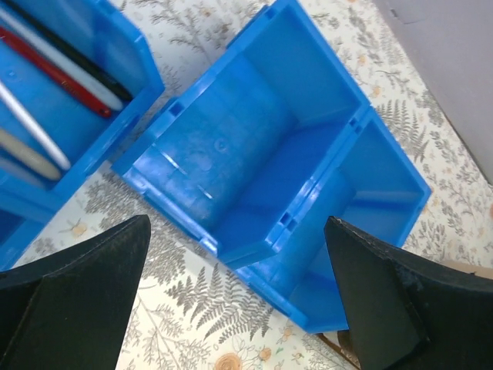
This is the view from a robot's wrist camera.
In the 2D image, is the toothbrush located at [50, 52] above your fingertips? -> Yes
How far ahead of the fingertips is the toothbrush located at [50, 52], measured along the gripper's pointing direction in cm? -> Around 20.4cm
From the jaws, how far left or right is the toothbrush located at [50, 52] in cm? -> Left 18.5cm
